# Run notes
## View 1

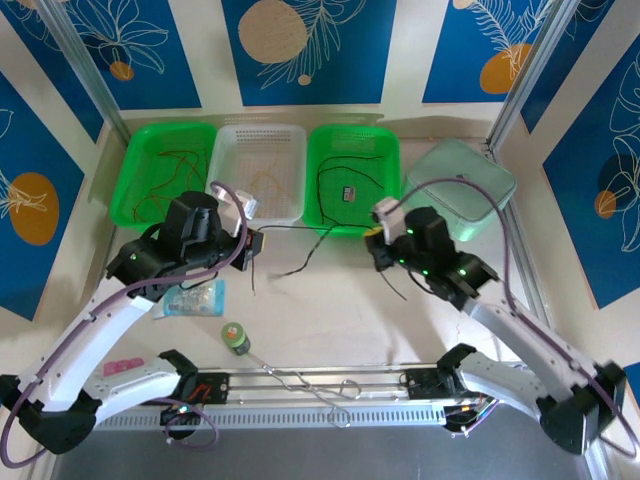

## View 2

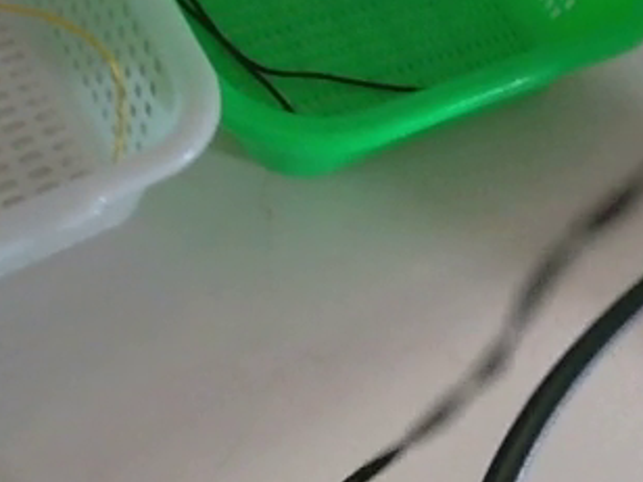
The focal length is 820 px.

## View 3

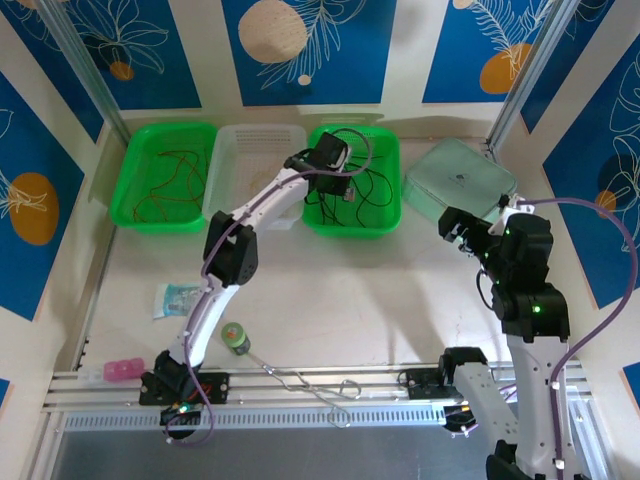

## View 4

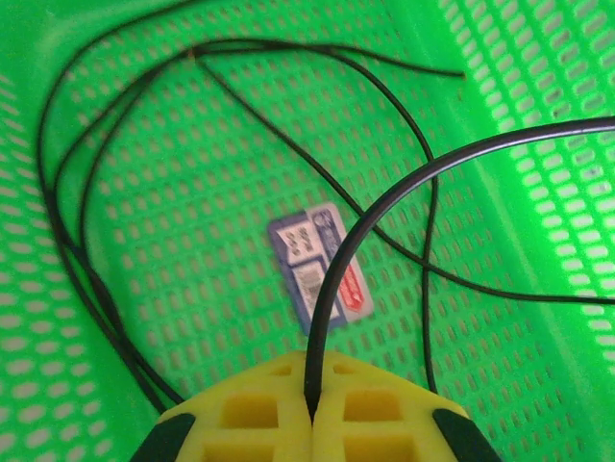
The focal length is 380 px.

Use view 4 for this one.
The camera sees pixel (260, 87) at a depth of 186 millimeters.
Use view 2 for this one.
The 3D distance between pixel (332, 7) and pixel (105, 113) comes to 148 millimeters.
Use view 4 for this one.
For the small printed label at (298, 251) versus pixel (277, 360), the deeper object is the small printed label at (298, 251).
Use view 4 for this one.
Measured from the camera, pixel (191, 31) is 185 millimeters away.
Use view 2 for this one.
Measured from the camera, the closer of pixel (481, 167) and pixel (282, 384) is pixel (282, 384).
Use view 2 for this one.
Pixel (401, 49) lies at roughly 473 millimeters from the camera.
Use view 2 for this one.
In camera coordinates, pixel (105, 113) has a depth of 412 millimeters.
